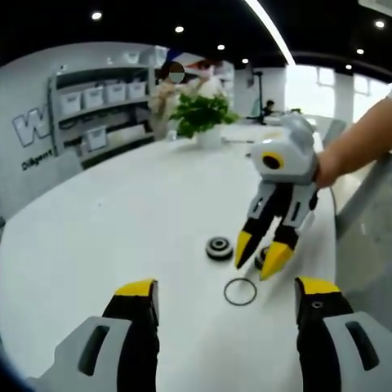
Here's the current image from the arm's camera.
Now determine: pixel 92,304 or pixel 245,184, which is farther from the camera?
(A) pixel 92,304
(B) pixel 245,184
B
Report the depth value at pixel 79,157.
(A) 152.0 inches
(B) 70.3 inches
B
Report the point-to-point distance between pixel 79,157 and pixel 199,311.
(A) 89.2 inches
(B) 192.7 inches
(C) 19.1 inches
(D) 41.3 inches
A
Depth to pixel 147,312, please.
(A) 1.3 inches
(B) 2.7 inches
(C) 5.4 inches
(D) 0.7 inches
B
